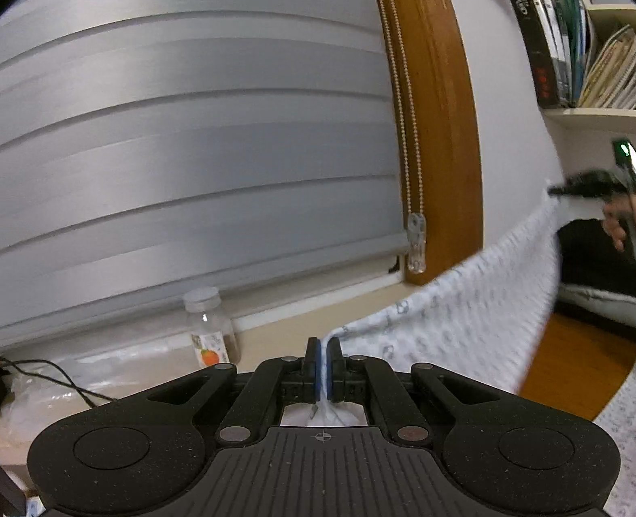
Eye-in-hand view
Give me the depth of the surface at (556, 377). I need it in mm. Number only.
330
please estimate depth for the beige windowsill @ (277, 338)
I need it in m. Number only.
0.370
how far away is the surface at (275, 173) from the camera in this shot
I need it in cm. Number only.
35.6
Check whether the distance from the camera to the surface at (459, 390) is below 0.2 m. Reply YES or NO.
YES
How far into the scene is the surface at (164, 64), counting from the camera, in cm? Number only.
26.8
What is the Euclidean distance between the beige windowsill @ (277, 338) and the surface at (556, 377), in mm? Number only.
426
